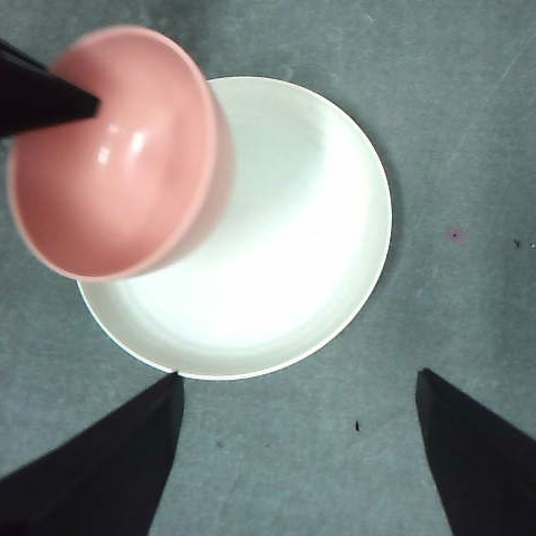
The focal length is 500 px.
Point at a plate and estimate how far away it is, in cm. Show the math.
Position in the image: (289, 235)
Opposite edges: (169, 370), (341, 111)
Apparent size = sqrt((341 - 169)^2 + (370 - 111)^2) = 311 px
Physical size ≈ 19.5 cm
Distance from the camera = focal length * physical size / apparent size = 500 * 19.5 / 311 = 31.4 cm
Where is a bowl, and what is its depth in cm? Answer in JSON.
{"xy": [116, 156], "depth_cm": 27.3}
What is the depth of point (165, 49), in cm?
23.5
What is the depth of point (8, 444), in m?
0.311
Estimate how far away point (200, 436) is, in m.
0.301
